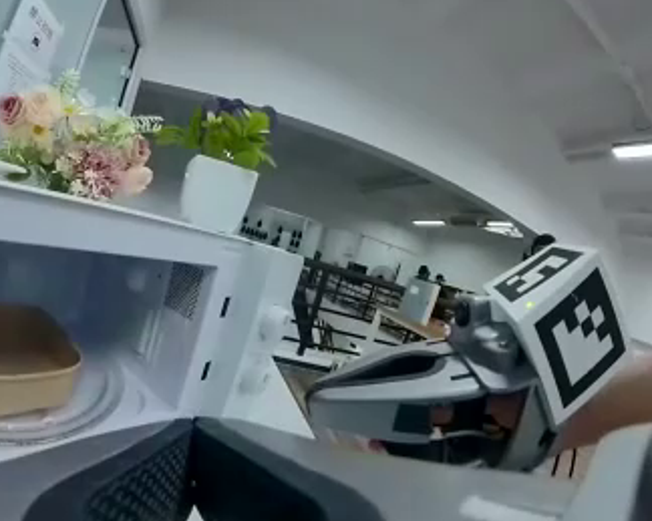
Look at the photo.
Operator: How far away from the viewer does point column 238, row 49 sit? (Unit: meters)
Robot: In this image, the depth of point column 238, row 49 is roughly 2.28 metres.
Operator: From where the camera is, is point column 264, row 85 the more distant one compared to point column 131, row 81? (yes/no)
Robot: Yes
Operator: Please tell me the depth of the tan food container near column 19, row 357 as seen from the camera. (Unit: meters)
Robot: In camera coordinates, the tan food container near column 19, row 357 has a depth of 0.21 metres.
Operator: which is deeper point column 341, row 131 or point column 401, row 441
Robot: Of point column 341, row 131 and point column 401, row 441, the more distant from the viewpoint is point column 341, row 131.
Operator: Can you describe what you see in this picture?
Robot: I see an open white microwave with a tan container inside and flowers and a potted plant on top, next to a gripper carrying a cube with black-and-white markers, in a large white room.
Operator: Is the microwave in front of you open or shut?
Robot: The microwave is open.
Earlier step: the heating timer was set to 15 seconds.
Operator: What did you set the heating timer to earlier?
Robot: The heating timer was set to 15 seconds.
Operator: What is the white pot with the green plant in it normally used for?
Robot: It is normally used for holding a plant as decoration.
